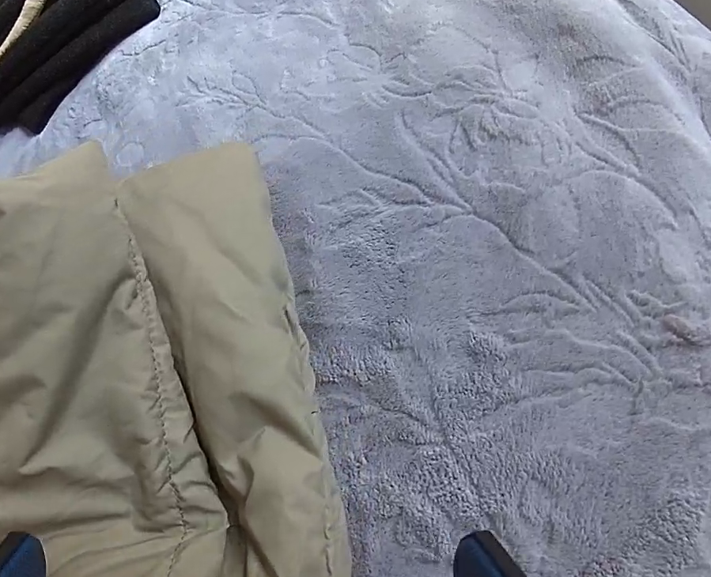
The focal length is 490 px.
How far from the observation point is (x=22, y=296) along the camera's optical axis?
89 millimetres

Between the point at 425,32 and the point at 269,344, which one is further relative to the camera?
the point at 425,32

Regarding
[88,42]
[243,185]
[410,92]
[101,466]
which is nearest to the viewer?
[101,466]

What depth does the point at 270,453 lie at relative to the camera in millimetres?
102

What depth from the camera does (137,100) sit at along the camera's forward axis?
26.2 centimetres

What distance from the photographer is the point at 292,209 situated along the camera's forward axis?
185 millimetres

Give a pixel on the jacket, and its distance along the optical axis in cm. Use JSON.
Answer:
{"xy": [40, 373], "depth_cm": 9.1}

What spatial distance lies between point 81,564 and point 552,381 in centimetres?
13.3

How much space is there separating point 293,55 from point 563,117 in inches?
5.05

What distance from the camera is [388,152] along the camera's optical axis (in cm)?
17.6

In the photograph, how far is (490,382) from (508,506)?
35 mm

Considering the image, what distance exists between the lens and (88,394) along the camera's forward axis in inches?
3.87

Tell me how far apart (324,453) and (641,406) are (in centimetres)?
9.0

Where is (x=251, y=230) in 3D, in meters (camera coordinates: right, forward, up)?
(-0.026, 0.126, 0.016)

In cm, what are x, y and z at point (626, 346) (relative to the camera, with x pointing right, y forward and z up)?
(7.9, 12.4, -1.2)

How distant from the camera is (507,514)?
120mm

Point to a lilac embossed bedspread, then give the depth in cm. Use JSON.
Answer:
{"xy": [577, 253], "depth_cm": 13.7}

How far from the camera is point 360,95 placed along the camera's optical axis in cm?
19.1

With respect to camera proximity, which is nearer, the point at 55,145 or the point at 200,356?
the point at 200,356
